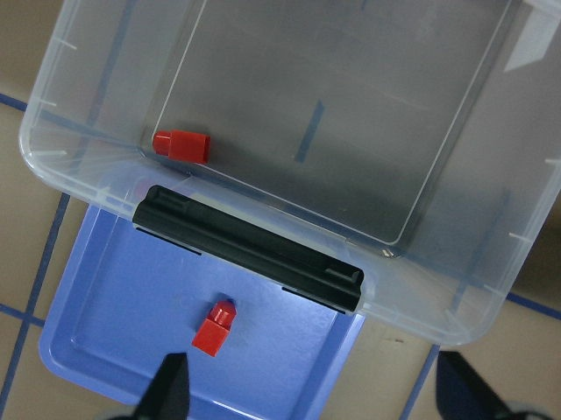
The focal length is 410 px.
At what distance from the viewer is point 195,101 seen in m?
0.456

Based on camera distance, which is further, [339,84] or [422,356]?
[422,356]

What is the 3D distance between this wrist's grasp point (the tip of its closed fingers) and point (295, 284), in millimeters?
145

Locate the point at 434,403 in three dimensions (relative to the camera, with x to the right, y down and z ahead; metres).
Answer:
(0.186, 0.241, 0.502)

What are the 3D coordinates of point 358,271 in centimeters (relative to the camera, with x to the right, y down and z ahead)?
(5.8, 4.8, 31.6)

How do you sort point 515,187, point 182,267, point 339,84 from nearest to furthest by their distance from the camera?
point 515,187 < point 339,84 < point 182,267

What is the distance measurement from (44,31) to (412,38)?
0.409 metres

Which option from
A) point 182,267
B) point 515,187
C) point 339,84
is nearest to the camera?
point 515,187

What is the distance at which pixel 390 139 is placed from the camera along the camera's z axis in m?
0.461

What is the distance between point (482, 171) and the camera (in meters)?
0.422

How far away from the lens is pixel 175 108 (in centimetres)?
45.8

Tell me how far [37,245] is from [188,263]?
0.597 feet

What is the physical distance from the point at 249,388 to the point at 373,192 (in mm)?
283

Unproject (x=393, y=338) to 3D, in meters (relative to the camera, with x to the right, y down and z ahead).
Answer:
(0.132, 0.156, 0.492)

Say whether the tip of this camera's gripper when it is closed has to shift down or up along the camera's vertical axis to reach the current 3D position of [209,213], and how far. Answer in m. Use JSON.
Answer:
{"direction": "up", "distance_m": 0.055}

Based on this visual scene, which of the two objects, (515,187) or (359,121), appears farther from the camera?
(359,121)

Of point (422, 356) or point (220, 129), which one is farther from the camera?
point (422, 356)

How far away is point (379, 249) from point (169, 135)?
271mm

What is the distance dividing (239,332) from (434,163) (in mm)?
305

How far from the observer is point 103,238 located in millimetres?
469

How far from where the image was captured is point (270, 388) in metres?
0.500

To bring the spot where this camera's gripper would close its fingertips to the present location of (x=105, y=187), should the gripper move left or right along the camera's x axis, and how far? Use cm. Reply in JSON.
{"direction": "left", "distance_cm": 14.7}

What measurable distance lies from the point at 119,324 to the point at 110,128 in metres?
0.235

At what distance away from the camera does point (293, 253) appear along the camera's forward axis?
12.21 inches

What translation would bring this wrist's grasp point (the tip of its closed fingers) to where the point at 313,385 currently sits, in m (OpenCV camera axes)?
(0.023, 0.153, 0.326)

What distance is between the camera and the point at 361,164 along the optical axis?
464 mm

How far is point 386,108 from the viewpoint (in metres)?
0.456
